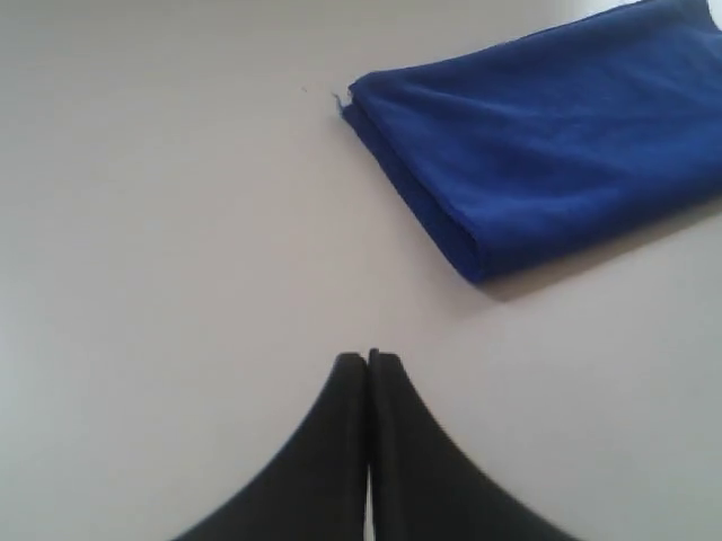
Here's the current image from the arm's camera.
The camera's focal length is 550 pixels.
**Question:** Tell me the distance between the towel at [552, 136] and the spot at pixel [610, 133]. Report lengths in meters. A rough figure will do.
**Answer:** About 0.04 m.

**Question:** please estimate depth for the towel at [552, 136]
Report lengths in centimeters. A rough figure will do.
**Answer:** About 32 cm.

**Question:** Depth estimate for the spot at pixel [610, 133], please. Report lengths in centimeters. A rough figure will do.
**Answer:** About 33 cm.

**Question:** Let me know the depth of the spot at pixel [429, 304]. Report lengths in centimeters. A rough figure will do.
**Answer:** About 26 cm.

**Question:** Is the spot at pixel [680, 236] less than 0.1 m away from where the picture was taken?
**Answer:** No.

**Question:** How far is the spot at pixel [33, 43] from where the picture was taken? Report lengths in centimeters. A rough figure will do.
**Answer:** About 40 cm.

